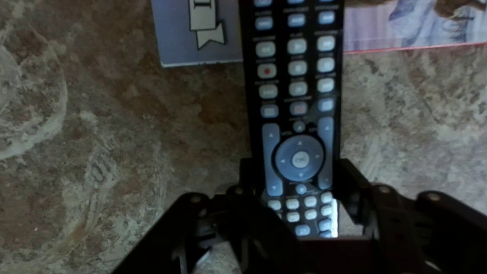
(1) what is distance of the remote control to the camera
Give it in inches. Round it. Leave out the unit.
Solution: 5
(2) Looking at the large round button located at (299, 155), how wide is it, in inches? Round it. Leave out the unit.
Solution: 1
